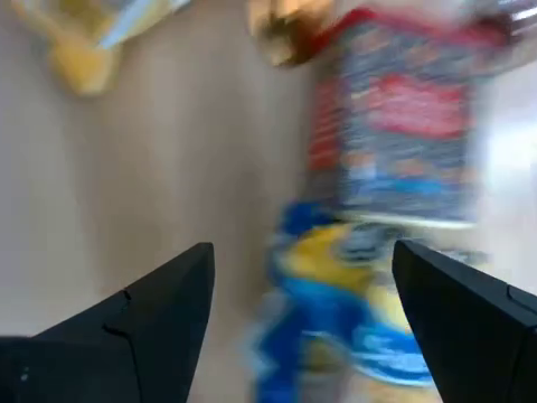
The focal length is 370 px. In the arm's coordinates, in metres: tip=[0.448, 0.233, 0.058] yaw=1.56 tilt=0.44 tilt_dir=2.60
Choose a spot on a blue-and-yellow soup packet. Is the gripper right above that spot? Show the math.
Blue-and-yellow soup packet: at (341, 308)
Going straight down, the gripper lands at: (290, 250)
Offset right in the image ≈ 0.017 m
Offset up in the image ≈ -0.020 m
Image right, in the arm's axes = (cos(yaw), sin(yaw)) = (cos(1.56), sin(1.56)) = (0.011, 1.000)
Image up, in the arm's axes = (-sin(yaw), cos(yaw)) = (-1.000, 0.011)
Move = offset right · image right + offset up · image up = 0.017 · (0.011, 1.000) + (-0.020) · (-1.000, 0.011) = (0.020, 0.017) m
Target = tip + move = (0.448, 0.233) + (0.020, 0.017) = (0.468, 0.250) m
Length of the move = √(0.020² + 0.017²) = 0.026 m
Lined up (within 0.02 m)? 0.026 ≥ 0.02, so no
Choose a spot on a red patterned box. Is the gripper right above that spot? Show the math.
Red patterned box: at (403, 122)
Going straight down, the gripper lands at: (290, 250)
Offset right in the image ≈ 0.043 m
Offset up in the image ≈ 0.049 m
Image right, in the arm's axes = (cos(yaw), sin(yaw)) = (cos(1.56), sin(1.56)) = (0.011, 1.000)
Image up, in the arm's axes = (-sin(yaw), cos(yaw)) = (-1.000, 0.011)
Move = offset right · image right + offset up · image up = 0.043 · (0.011, 1.000) + 0.049 · (-1.000, 0.011) = (-0.049, 0.044) m
Target = tip + move = (0.448, 0.233) + (-0.049, 0.044) = (0.399, 0.277) m
Length of the move = √((-0.049)² + 0.044²) = 0.066 m
Lined up (within 0.02 m)? 0.066 ≥ 0.02, so no
